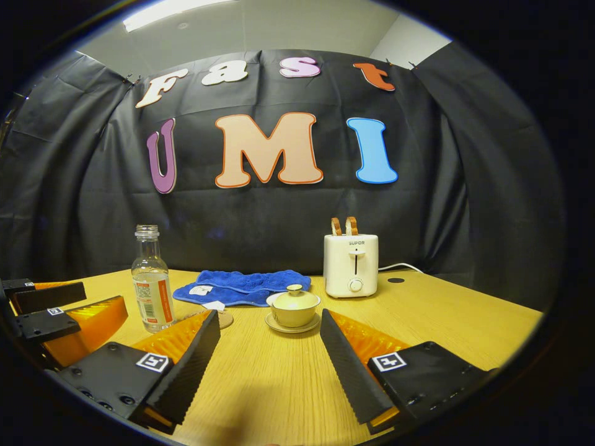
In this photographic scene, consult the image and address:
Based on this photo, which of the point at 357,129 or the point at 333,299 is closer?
the point at 333,299

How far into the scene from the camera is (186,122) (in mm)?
631

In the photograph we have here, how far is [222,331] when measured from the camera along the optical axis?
0.911 feet

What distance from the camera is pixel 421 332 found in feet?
0.774

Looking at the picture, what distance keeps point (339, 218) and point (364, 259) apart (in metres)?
0.264

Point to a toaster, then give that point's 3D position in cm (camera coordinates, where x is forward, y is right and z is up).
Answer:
(350, 265), at (44.7, 12.8, -11.2)

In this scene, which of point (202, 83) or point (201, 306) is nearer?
point (201, 306)

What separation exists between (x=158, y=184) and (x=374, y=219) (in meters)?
0.846

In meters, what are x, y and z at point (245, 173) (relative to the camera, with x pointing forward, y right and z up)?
(0.645, -0.175, 0.195)

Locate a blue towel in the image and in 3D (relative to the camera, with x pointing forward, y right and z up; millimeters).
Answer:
(240,286), at (477, -147, -190)

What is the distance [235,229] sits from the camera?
675 millimetres

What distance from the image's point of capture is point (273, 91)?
0.662 metres

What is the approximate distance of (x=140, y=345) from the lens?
0.209ft

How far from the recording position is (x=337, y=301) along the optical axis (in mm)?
446

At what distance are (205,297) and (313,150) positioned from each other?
628 millimetres

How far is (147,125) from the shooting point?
2.063ft

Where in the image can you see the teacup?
[295, 308]

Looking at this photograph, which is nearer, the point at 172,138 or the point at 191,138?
the point at 172,138

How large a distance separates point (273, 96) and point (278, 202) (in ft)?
1.711

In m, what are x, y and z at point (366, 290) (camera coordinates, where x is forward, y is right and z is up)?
(0.438, 0.174, -0.185)
